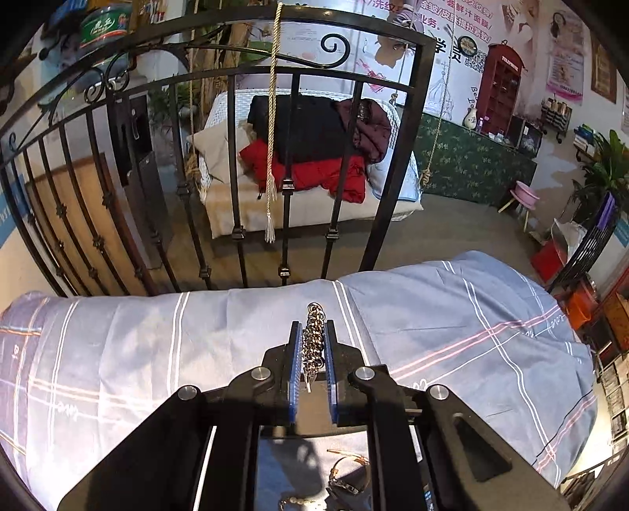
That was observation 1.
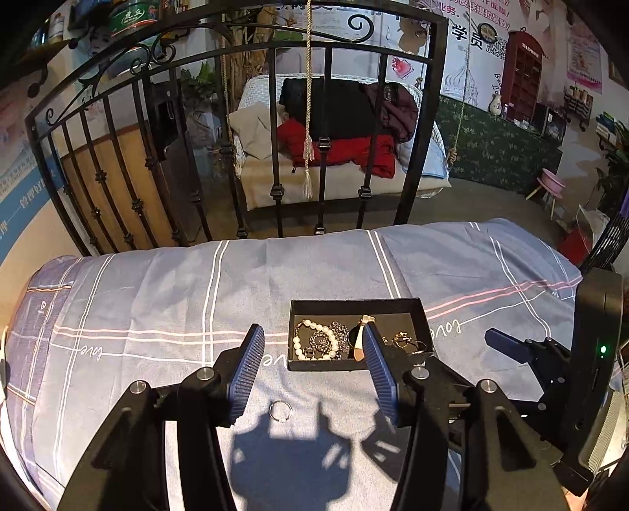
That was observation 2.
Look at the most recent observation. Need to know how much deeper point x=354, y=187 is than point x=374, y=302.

Approximately 71.0cm.

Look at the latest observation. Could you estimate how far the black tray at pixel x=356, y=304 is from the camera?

Approximately 34.5cm.

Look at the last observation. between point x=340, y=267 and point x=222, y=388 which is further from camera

Point x=340, y=267.

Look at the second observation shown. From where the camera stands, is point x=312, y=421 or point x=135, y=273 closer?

Point x=312, y=421.

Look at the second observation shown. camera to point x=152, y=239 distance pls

Approximately 67.2cm.

